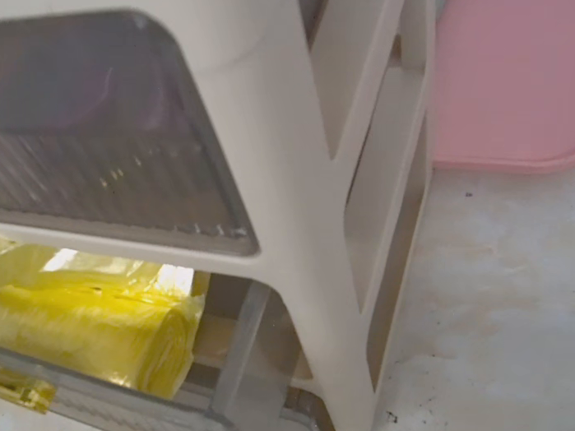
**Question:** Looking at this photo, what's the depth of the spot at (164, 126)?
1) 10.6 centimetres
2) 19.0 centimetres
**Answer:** 1

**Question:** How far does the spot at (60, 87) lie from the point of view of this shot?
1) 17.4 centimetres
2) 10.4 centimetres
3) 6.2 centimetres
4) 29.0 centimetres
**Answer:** 2

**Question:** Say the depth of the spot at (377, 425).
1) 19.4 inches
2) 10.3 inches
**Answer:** 2

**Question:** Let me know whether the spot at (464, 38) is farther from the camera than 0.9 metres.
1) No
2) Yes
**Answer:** 1

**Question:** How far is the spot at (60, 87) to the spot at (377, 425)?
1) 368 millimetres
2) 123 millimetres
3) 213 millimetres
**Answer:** 3

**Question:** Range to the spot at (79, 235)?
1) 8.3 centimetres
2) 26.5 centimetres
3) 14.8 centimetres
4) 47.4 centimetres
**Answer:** 3

